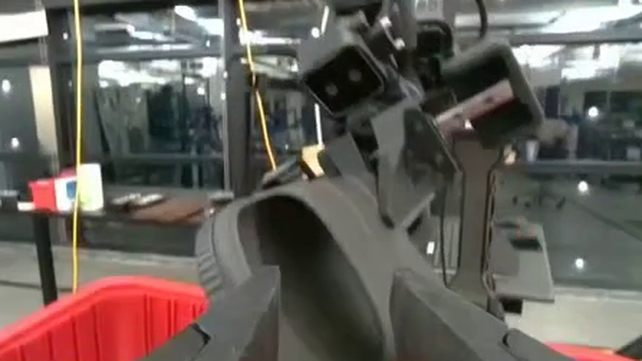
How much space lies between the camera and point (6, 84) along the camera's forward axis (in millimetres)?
3653

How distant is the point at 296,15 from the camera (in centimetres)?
341.7

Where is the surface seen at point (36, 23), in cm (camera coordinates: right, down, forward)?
(-220.6, -121.3, 352.0)

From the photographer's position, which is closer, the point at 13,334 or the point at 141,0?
the point at 13,334

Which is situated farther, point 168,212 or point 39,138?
point 39,138

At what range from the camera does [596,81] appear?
325.4cm

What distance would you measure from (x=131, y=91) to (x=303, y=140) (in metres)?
1.45

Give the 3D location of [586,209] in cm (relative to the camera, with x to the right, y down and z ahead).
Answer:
(184.2, 20.4, 332.1)

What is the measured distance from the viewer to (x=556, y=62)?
327.7 centimetres

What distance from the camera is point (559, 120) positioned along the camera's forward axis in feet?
10.85

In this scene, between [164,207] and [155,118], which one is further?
[155,118]

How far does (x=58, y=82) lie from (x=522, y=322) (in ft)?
12.23

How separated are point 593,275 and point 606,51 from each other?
1.53 meters

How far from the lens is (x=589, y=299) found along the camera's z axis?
311.2 cm

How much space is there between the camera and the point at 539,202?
3.37 metres

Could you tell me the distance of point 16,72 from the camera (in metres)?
3.62

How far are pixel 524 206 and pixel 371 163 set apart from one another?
3393mm
